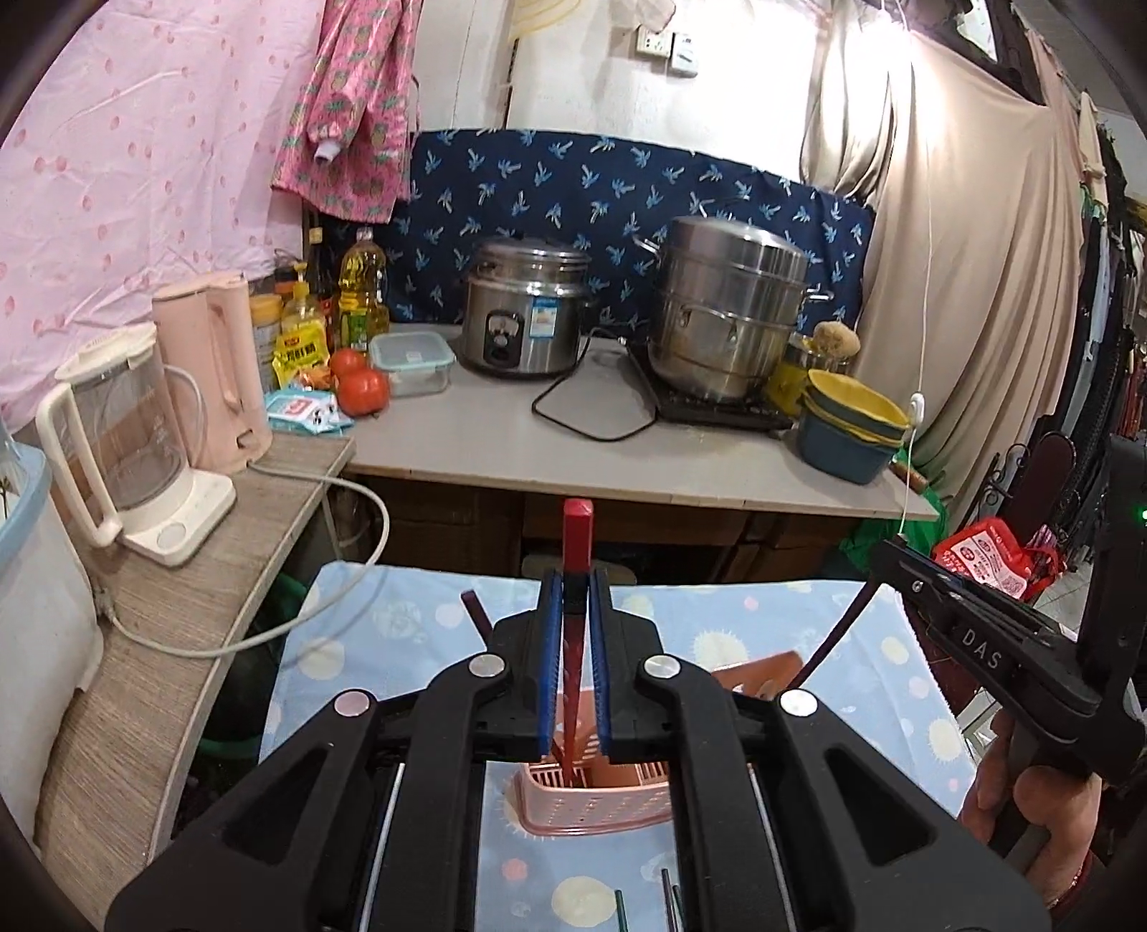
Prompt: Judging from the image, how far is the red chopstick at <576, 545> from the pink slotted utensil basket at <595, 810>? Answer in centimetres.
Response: Roughly 21.2 centimetres in a straight line.

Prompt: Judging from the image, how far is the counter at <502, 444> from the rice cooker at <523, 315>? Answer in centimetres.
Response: Roughly 26.0 centimetres in a straight line.

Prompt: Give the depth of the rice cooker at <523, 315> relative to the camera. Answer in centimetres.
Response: About 74.7 centimetres from the camera.

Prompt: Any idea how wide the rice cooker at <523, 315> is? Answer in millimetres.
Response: It measures about 231 millimetres.

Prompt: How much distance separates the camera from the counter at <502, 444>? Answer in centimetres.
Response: Looks like 63.6 centimetres.

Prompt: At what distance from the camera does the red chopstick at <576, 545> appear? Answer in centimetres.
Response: About 11.3 centimetres from the camera.

